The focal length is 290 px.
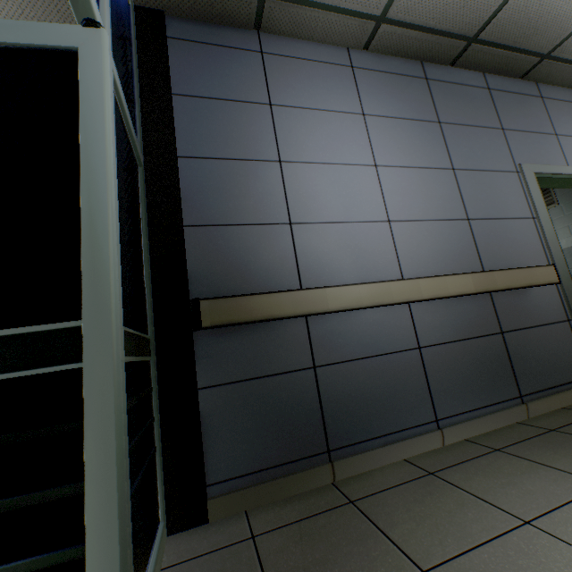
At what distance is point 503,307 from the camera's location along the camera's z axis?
7.73 ft

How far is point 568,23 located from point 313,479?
4.42 meters

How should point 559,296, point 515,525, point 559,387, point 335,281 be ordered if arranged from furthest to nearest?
point 559,296 → point 559,387 → point 335,281 → point 515,525

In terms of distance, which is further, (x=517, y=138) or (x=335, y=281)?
(x=517, y=138)

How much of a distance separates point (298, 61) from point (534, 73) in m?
2.80

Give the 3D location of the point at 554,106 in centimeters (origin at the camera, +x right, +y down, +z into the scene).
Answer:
(308, -205, 328)

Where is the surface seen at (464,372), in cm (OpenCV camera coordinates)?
(131, 63, 210)

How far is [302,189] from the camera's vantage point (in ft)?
6.82

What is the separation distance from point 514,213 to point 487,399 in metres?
1.73

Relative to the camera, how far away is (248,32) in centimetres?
228

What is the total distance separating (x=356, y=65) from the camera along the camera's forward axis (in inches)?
99.7

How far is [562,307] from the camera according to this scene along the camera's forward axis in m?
2.55

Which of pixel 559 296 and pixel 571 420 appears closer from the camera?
pixel 571 420

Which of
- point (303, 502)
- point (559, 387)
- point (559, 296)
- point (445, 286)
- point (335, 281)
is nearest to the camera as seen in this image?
point (303, 502)

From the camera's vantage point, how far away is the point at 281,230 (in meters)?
1.96

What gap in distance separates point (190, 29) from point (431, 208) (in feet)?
7.59

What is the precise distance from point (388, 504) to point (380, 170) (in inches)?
87.6

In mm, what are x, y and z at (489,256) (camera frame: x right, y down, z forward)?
(1737, -248, 2443)

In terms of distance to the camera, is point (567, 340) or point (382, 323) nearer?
point (382, 323)

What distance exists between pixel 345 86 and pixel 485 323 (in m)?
2.28

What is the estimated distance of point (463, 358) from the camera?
213 cm

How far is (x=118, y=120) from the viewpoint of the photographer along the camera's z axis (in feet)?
4.27

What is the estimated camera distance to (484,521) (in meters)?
1.16
